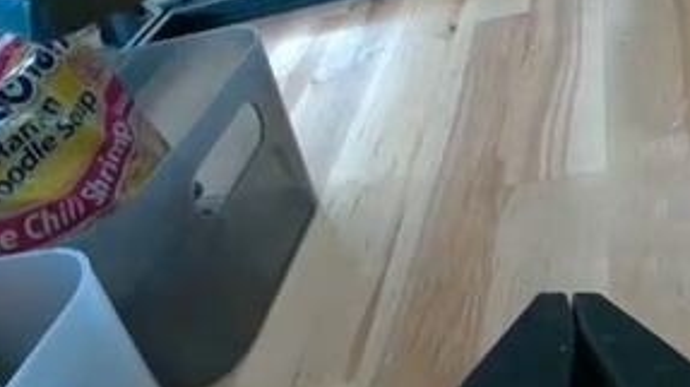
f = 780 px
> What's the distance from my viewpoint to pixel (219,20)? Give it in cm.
62.4
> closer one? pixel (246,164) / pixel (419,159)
pixel (246,164)
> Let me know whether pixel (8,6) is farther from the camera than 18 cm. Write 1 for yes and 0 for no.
1
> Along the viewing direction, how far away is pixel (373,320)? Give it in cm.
29.4
